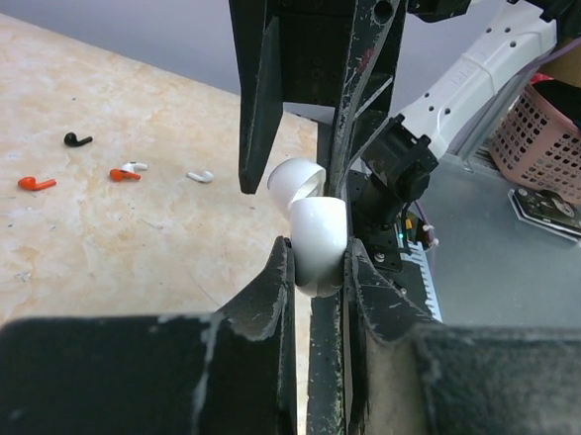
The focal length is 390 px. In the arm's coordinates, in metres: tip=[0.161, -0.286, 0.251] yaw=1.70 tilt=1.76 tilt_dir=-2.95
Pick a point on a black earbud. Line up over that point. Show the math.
Black earbud: at (71, 140)
Where the gripper would land: (324, 248)
Gap right in the picture ≈ -0.254 m
Gap up in the picture ≈ 0.295 m
Picture right, in the arm's axes = (cos(yaw), sin(yaw)) = (cos(1.70), sin(1.70)) = (-0.129, 0.992)
Picture up, in the arm's axes = (-sin(yaw), cos(yaw)) = (-0.992, -0.129)
Move = gap right × picture right + gap up × picture up = -0.254 × (-0.129, 0.992) + 0.295 × (-0.992, -0.129) = (-0.260, -0.290) m
Goal = tip + move = (0.161, -0.286) + (-0.260, -0.290) = (-0.099, -0.576) m
Distance to move = √((-0.260)² + (-0.290)²) = 0.389 m
Lined up already (within 0.02 m)? 0.389 ≥ 0.02, so no
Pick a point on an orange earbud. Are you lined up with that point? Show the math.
Orange earbud: at (27, 183)
Where the gripper would land: (324, 248)
Gap right in the picture ≈ -0.254 m
Gap up in the picture ≈ 0.208 m
Picture right, in the arm's axes = (cos(yaw), sin(yaw)) = (cos(1.70), sin(1.70)) = (-0.129, 0.992)
Picture up, in the arm's axes = (-sin(yaw), cos(yaw)) = (-0.992, -0.129)
Move = gap right × picture right + gap up × picture up = -0.254 × (-0.129, 0.992) + 0.208 × (-0.992, -0.129) = (-0.174, -0.279) m
Goal = tip + move = (0.161, -0.286) + (-0.174, -0.279) = (-0.013, -0.565) m
Distance to move = √((-0.174)² + (-0.279)²) = 0.329 m
Lined up (within 0.02 m)? 0.329 ≥ 0.02, so no
